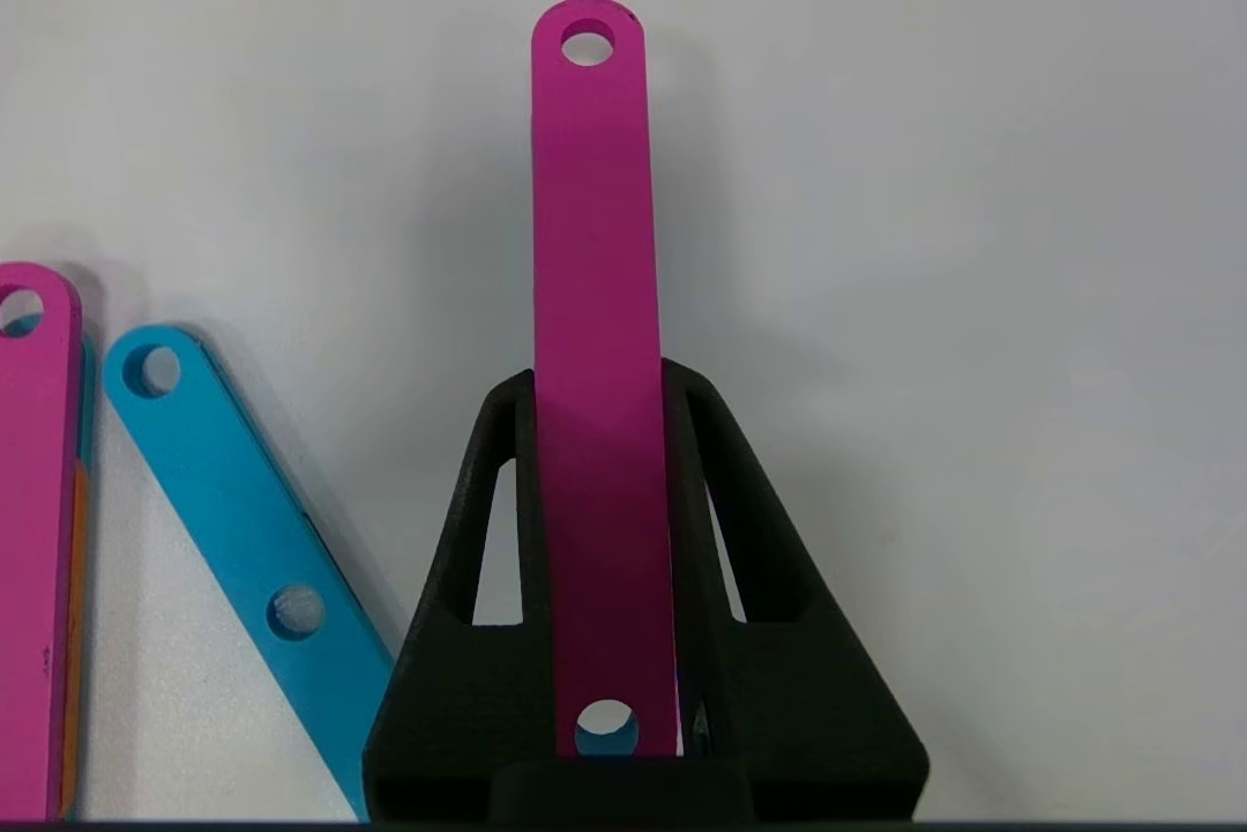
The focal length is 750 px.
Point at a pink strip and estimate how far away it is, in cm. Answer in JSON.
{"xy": [594, 231], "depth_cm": 12.6}
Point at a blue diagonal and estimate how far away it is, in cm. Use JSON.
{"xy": [237, 509], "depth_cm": 13.4}
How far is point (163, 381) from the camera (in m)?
0.14
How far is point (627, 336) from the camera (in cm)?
12.5
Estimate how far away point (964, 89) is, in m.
0.16
